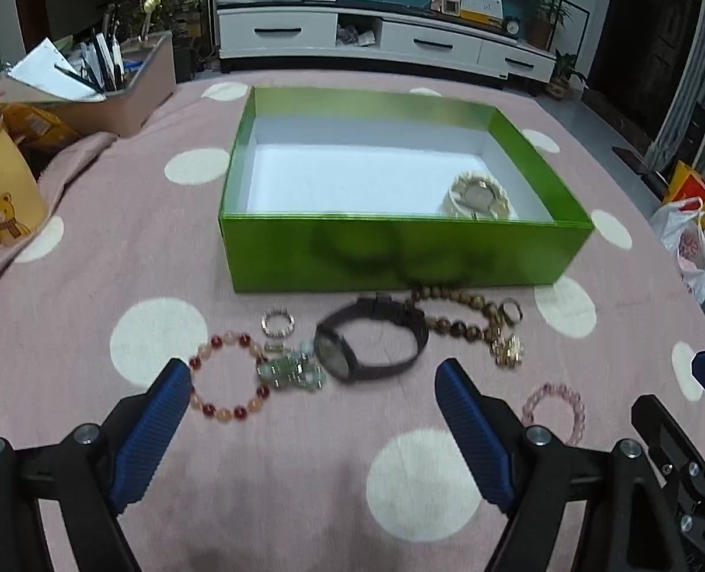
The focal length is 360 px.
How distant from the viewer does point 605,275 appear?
0.311m

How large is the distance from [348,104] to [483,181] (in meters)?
0.158

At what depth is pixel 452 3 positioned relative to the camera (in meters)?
1.590

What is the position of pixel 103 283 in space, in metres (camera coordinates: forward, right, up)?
(0.232, -0.193, -0.001)

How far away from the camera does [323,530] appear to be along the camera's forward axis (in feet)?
0.524

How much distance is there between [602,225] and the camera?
1.207ft

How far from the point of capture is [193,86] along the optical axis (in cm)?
46.7

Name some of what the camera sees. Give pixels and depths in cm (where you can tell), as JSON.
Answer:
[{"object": "brown bead strand", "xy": [463, 312]}, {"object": "pink cloth", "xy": [90, 269], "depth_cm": 23.7}, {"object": "red-and-amber bead bracelet", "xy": [227, 382]}, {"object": "green box", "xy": [405, 251], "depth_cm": 22.8}, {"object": "black watch", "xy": [370, 341], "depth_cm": 23.7}, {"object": "cream watch", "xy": [478, 194], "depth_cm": 31.9}]

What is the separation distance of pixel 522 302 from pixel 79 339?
0.343 m

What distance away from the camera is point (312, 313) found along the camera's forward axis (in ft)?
0.805

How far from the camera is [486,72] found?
176.1cm

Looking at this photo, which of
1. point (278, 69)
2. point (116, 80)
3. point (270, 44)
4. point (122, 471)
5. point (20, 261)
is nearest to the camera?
point (122, 471)

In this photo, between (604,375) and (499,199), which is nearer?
(604,375)

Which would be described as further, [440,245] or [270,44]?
[270,44]

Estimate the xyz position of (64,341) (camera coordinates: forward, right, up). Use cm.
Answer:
(19.5, -20.5, -4.5)

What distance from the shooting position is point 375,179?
1.131ft

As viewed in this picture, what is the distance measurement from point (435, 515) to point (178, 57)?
1.836 m

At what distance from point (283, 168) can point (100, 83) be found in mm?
290
